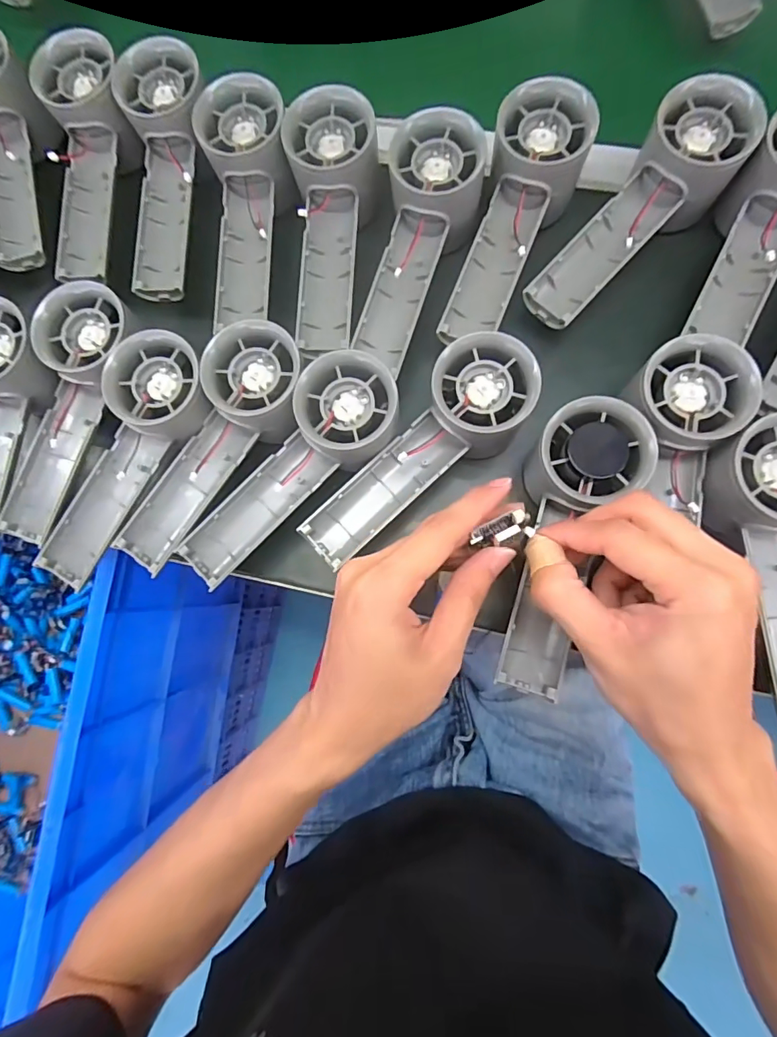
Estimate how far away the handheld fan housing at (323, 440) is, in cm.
28.4
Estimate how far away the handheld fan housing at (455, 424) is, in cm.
27.1
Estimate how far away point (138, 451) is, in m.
0.276
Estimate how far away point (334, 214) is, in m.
0.277
